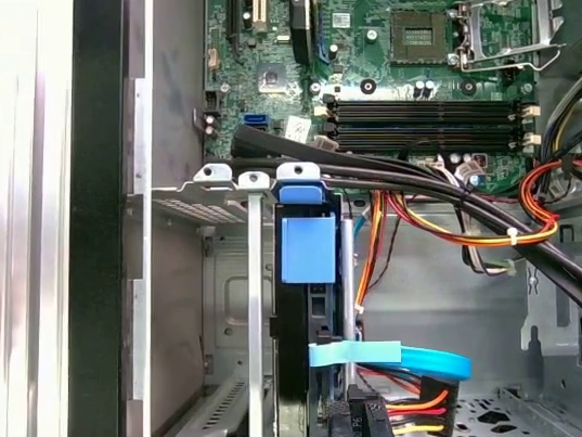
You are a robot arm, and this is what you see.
### Suppose the robot wants the processor chip at pixel column 419, row 33 to leave its view as fast as possible. Should it rotate the camera left or right?
left

### If the processor chip at pixel column 419, row 33 were slid sideways to the farther side edge of the photo, which edge would it reach, right or left?
left

